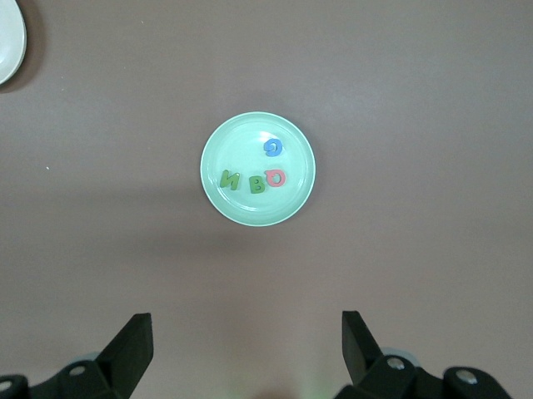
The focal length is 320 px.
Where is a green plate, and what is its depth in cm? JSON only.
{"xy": [258, 158], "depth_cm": 57.2}
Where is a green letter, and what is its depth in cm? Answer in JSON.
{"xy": [226, 179], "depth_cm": 57.7}
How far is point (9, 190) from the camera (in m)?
0.597
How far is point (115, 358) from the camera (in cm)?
11.3
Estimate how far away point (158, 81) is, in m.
0.554
